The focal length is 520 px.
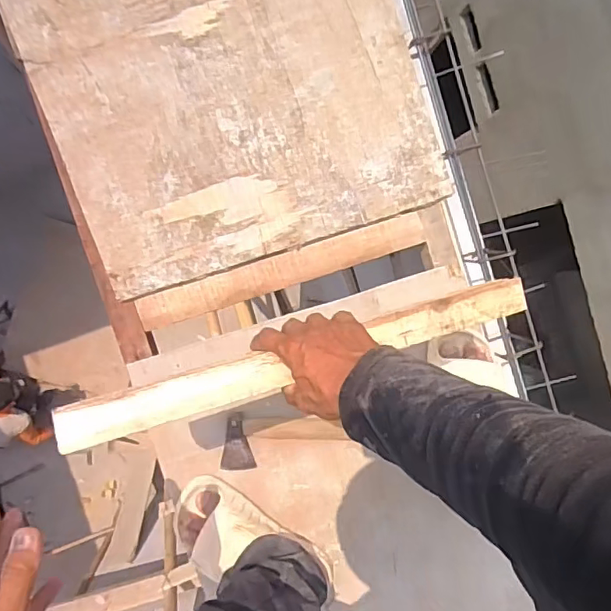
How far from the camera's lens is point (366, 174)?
0.889 metres

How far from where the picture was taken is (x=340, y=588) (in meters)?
0.906

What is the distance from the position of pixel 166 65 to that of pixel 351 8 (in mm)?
320

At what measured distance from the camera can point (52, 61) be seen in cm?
80.3

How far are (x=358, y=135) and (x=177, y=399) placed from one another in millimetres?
577

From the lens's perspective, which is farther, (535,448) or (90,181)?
(90,181)

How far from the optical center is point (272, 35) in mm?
854

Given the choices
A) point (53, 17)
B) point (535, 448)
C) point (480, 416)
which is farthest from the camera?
point (53, 17)

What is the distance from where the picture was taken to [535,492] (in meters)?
0.273

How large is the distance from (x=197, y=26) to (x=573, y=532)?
863mm

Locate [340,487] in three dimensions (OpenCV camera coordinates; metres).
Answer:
(0.061, 0.315, 0.906)

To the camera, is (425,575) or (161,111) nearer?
(161,111)

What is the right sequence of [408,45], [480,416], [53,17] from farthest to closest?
[408,45]
[53,17]
[480,416]

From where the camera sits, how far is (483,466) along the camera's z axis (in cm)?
30.6

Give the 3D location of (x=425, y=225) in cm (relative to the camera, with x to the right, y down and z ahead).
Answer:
(21.3, -14.1, 92.4)

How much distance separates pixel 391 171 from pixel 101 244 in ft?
1.617

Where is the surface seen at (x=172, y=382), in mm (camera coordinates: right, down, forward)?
(-129, 74, 507)

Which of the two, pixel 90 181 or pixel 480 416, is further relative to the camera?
pixel 90 181

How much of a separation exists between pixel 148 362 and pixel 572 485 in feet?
2.338

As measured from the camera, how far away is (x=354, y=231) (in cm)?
89.7

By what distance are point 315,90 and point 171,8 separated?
26.0cm

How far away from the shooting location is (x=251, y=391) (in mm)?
514

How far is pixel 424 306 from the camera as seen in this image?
1.866 ft
